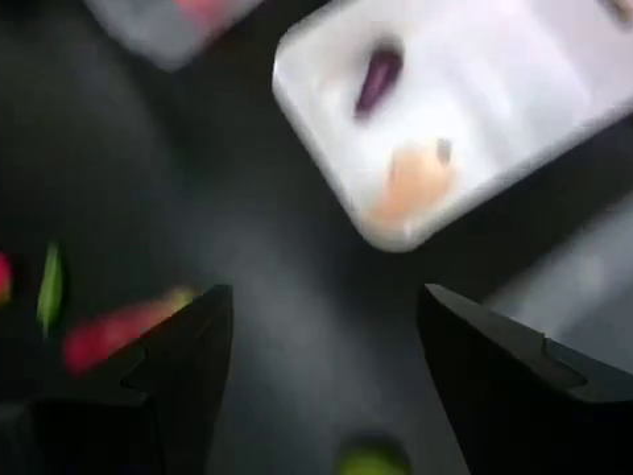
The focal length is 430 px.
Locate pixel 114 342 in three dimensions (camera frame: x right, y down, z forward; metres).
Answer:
(-0.149, 0.077, 0.308)

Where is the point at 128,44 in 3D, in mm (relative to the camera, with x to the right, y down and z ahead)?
(-165, -169, 366)

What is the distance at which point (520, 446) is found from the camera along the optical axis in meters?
0.07

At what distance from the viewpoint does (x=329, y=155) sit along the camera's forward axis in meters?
0.26

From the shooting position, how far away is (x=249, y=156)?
342 millimetres

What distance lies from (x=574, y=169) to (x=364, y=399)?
22.3 centimetres

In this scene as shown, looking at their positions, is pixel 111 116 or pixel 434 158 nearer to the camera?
pixel 434 158

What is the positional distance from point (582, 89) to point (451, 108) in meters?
0.08

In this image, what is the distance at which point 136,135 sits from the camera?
35.7 cm

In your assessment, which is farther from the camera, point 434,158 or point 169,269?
point 169,269

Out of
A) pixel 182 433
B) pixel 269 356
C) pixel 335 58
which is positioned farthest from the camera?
pixel 269 356

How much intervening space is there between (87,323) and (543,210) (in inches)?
14.44

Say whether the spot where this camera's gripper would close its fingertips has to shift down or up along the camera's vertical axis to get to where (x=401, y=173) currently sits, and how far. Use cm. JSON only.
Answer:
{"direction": "up", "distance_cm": 6.3}

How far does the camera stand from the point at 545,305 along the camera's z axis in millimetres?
305

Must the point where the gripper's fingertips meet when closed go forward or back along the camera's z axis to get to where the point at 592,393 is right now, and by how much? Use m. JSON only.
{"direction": "back", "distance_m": 0.051}

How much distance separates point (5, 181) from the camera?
1.220 ft

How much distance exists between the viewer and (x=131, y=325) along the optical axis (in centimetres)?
30.7

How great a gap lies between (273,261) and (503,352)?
0.27 metres

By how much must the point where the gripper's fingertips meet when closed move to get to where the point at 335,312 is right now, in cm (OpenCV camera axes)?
(0.9, 3.8, 21.6)

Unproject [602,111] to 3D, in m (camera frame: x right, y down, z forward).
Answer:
(0.163, -0.072, 0.252)

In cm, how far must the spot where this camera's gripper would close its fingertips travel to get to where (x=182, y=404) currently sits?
4.9

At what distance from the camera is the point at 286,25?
0.35 m

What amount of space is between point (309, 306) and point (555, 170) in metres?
0.20

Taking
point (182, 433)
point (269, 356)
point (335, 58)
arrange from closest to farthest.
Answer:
point (182, 433) < point (335, 58) < point (269, 356)

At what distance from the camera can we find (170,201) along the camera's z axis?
1.143 feet

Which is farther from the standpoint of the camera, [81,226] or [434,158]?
[81,226]

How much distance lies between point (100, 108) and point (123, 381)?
1.212 feet
